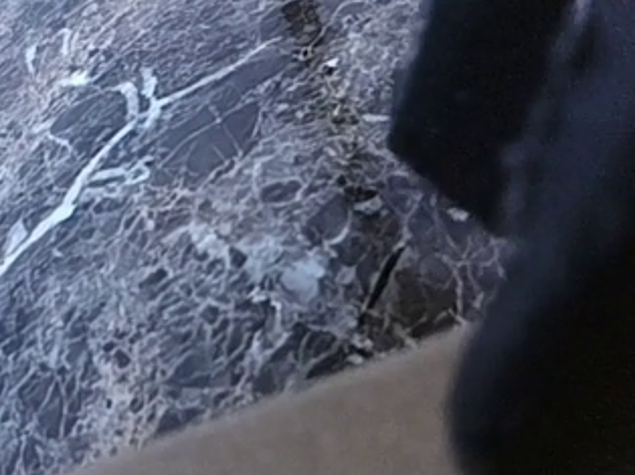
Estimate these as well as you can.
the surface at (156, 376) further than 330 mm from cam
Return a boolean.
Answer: False
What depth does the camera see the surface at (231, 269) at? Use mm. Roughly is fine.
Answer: 167 mm
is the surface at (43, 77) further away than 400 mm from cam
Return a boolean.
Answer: False
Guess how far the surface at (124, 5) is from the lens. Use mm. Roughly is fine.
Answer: 270 mm
